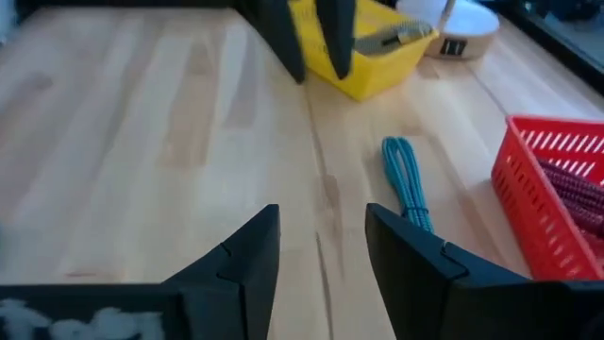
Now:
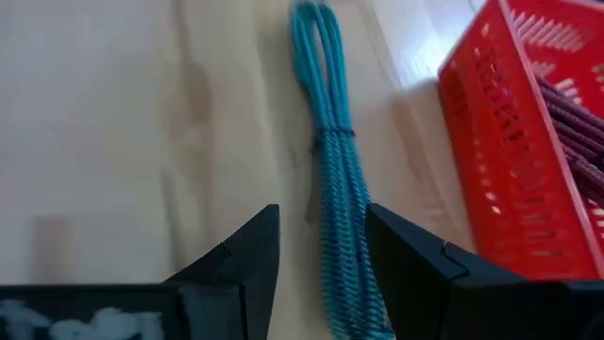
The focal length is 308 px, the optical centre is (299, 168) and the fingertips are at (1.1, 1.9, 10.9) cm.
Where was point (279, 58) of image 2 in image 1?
[378, 171]
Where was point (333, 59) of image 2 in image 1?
[410, 167]
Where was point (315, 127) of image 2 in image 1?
[402, 208]
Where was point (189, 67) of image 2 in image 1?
[325, 178]
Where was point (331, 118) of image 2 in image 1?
[412, 202]
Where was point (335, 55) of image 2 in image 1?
[411, 164]
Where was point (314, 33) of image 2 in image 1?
[397, 154]
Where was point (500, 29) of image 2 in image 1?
[515, 142]
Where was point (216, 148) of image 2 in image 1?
[343, 222]
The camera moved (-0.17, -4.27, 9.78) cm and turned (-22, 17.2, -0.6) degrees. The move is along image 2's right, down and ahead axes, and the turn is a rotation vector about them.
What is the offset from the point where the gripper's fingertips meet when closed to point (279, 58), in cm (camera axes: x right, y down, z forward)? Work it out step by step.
Same point in image 1: (378, 171)
Lens distortion: small
Corrected for the turn = (378, 171) rotated by (22, -17.2, 0.6) degrees = (286, 48)
Disparity in y = 48 − 58 = -10 px
Pixels from centre = 48 − 168 = -120 px
Depth = (focal length × move down − pixels from centre × move ahead) / disparity = (308 × (-4.27) − (-120) × 9.78) / (-10) = (-1315.16 − (-1173.6)) / (-10) = -141.56 / (-10) = 14.2 cm
Right of the camera = (x − centre x) × depth / focal length = (279 − 299) × 14.2 / 308 = -0.9 cm
Down from the camera = (y − centre y) × depth / focal length = (58 − 168) × 14.2 / 308 = -5.1 cm
Offset = (right, down, depth) − fingertips = (-0.9, -5.1, 14.2) − (1.1, 1.9, 10.9) = (-2.0, -7.0, 3.3) cm
Between the fingers? no
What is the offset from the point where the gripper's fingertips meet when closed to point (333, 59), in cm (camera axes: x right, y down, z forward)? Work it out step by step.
Same point in image 1: (410, 167)
Lens distortion: small
Corrected for the turn = (410, 167) rotated by (22, -17.2, 0.6) degrees = (317, 46)
Disparity in x = 317 − 333 = -16 px
Pixels from centre = 317 − 299 = 18 px
Depth = (focal length × move right − pixels from centre × move ahead) / disparity = (308 × (-0.17) − 18 × 9.78) / (-16) = (-52.36 − 176.04) / (-16) = -228.4 / (-16) = 14.3 cm
Right of the camera = (x − centre x) × depth / focal length = (333 − 299) × 14.3 / 308 = 1.6 cm
Down from the camera = (y − centre y) × depth / focal length = (59 − 168) × 14.3 / 308 = -5.1 cm
Offset = (right, down, depth) − fingertips = (1.6, -5.1, 14.3) − (1.1, 1.9, 10.9) = (0.5, -7.0, 3.4) cm
Between the fingers? no
